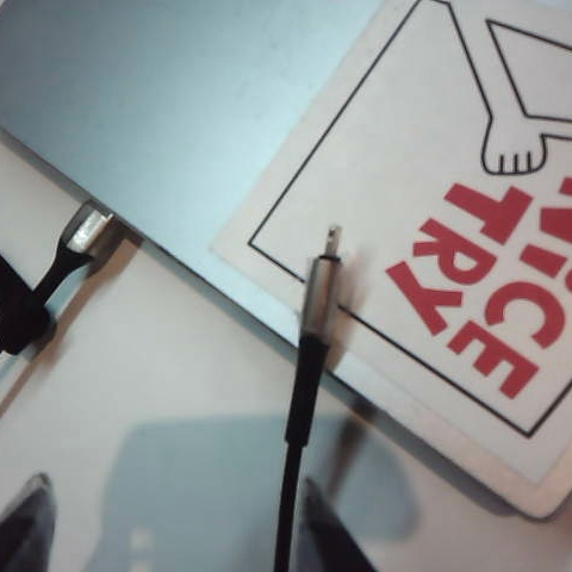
With respect to the fingers, the strap at x=11, y=299 is located on the left.
